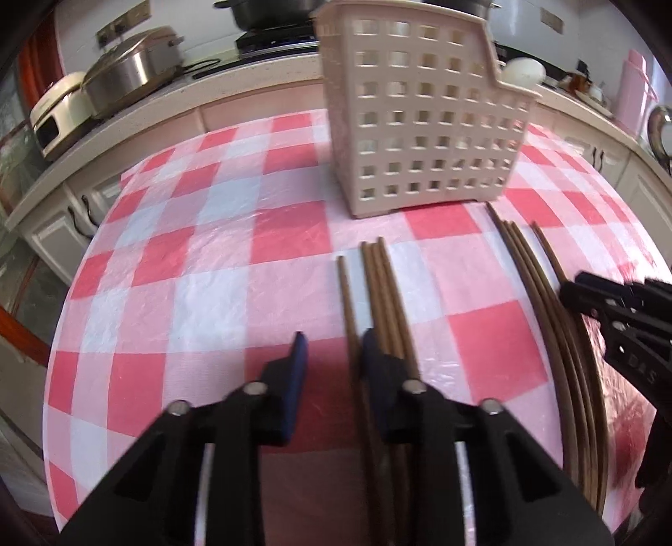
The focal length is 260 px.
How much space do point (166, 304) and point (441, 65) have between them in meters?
0.227

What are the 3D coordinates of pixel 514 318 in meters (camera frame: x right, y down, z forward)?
(0.109, 0.025, 0.130)

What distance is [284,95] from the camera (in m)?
0.314

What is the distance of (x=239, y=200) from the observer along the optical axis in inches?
8.34

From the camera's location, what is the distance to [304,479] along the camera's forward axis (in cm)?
9.2

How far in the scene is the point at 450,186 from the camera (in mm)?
174

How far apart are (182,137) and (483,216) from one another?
44.7 cm

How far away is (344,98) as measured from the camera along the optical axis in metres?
0.115

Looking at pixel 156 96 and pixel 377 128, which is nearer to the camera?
pixel 377 128

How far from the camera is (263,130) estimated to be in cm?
31.1

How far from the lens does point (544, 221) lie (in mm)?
177

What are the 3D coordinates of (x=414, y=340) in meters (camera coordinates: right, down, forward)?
(0.042, 0.033, 0.130)

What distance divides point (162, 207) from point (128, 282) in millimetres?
97

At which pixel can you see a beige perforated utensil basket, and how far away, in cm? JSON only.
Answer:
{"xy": [420, 113], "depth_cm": 12.2}

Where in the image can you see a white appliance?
[58,113]

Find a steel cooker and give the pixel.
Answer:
(129, 71)

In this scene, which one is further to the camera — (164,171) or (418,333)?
(164,171)

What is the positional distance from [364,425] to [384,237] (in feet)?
0.386

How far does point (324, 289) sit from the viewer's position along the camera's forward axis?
0.499ft

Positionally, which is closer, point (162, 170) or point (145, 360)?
point (145, 360)
